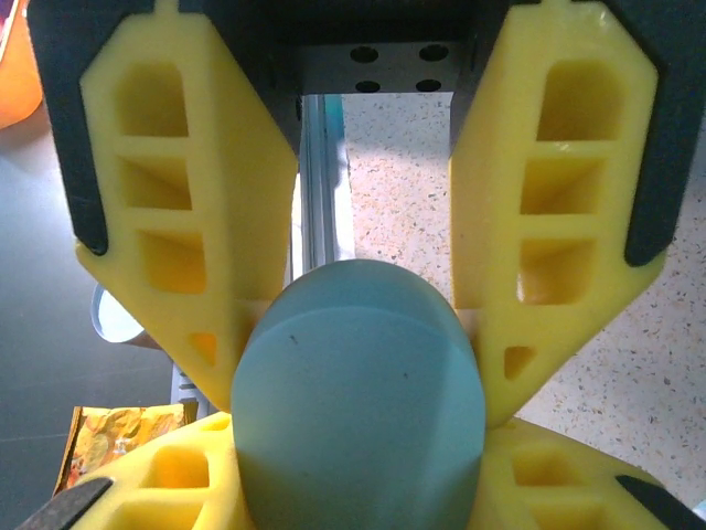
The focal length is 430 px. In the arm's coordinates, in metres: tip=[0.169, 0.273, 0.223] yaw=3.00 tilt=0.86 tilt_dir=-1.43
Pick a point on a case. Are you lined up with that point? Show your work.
Case: pixel (357, 420)
Going straight down, the gripper lands at: (361, 429)
Error right in the image ≈ 0.010 m
Error up in the image ≈ 0.001 m
Image right, in the arm's axes = (cos(yaw), sin(yaw)) = (cos(3.00), sin(3.00)) = (-0.990, 0.141)
Image up, in the arm's axes = (-sin(yaw), cos(yaw)) = (-0.141, -0.990)
Move = error right × image right + error up × image up = 0.010 × (-0.990, 0.141) + 0.001 × (-0.141, -0.990) = (-0.010, 0.000) m
Target = tip + move = (0.169, 0.273) + (-0.010, 0.000) = (0.159, 0.273) m
Distance to move = √((-0.010)² + 0.000²) = 0.010 m
Lined up (within 0.02 m)? 0.010 < 0.02, so yes
